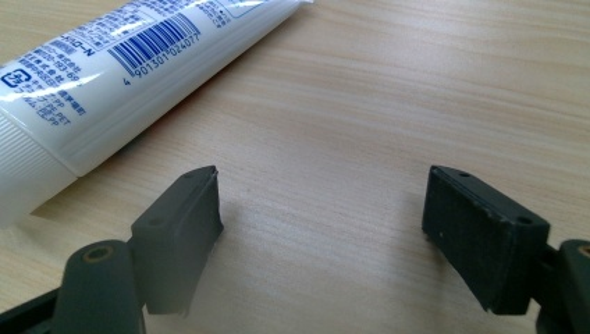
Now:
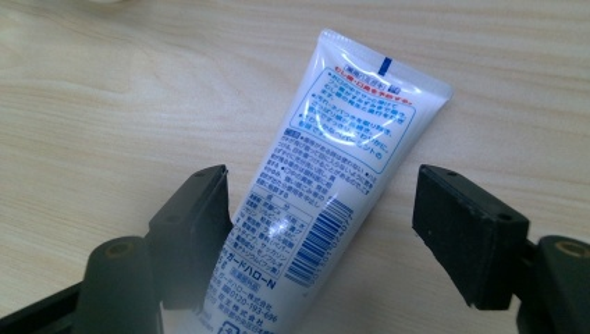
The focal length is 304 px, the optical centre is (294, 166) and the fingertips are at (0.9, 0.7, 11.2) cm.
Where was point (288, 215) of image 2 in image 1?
[133, 15]
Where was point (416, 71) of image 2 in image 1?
out of view
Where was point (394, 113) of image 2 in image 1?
out of view
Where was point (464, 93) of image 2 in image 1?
[328, 9]
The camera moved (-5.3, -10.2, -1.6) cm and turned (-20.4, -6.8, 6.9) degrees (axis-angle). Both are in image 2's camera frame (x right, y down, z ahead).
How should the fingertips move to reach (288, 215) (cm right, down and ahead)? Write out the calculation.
Same point in image 1: (133, 15)
Lens distortion: small
Without the rotation = (133, 15) rotated by (20.4, 6.8, -6.9) degrees = (113, -113)
Parallax in y = -113 − 215 = -328 px
Pixels from centre = -113 − 166 = -279 px
Depth = (focal length × move down − pixels from centre × move ahead) / parallax = (304 × (-10.2) − (-279) × (-1.6)) / (-328) = (-3100.8 − 446.4) / (-328) = -3547.2 / (-328) = 10.8 cm
Right of the camera = (x − centre x) × depth / focal length = (288 − 294) × 10.8 / 304 = -0.2 cm
Down from the camera = (y − centre y) × depth / focal length = (215 − 166) × 10.8 / 304 = 1.7 cm
From the fingertips = (right, down, depth) − fingertips = (-0.2, 1.7, 10.8) − (0.9, 0.7, 11.2) = (-1.1, 1.0, -0.4) cm
Would closing now pinch that exact spot? yes
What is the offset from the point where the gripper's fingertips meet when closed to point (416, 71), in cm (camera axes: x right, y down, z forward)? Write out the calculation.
Same point in image 1: out of view, so can't triangulate
Estimated depth ≈ 12.8 cm
Right of the camera = (x − centre x) × depth / focal length = (416 − 294) × 12.8 / 304 = 5.1 cm
Down from the camera = (y − centre y) × depth / focal length = (71 − 166) × 12.8 / 304 = -4.0 cm
From the fingertips = (right, down, depth) − fingertips = (5.1, -4.0, 12.8) − (0.9, 0.7, 11.2) = (4.2, -4.7, 1.6) cm
Would closing now pinch that exact spot? no
